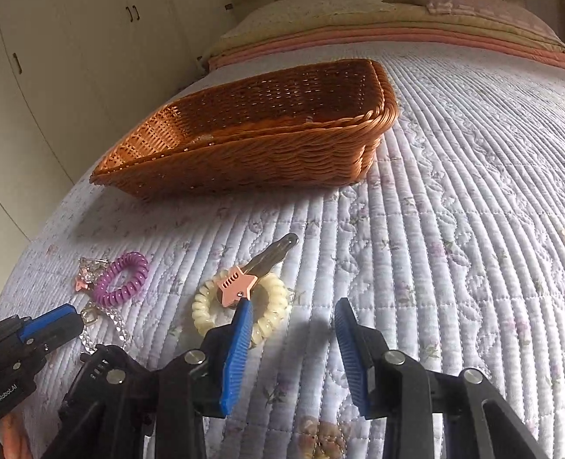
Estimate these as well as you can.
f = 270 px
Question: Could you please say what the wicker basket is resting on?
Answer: A bed with a quilted cover

Question: Taking 30 cm as the threshold, is the pink star clip seen at column 237, row 287 beyond it from the camera? Return a boolean.
Answer: false

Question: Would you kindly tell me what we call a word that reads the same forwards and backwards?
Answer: A palindrome

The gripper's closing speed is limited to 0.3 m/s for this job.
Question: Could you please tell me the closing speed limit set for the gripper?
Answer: The gripper's closing speed is limited to 0.3 m/s.

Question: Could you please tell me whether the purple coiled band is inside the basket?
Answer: No, the purple coiled band is outside the basket.

Question: Which is closer to where the photo was taken from, the quilted bedspread seen at column 492, row 220 or point column 124, row 109?
Answer: quilted bedspread seen at column 492, row 220

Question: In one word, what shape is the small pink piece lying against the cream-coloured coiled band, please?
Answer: Star

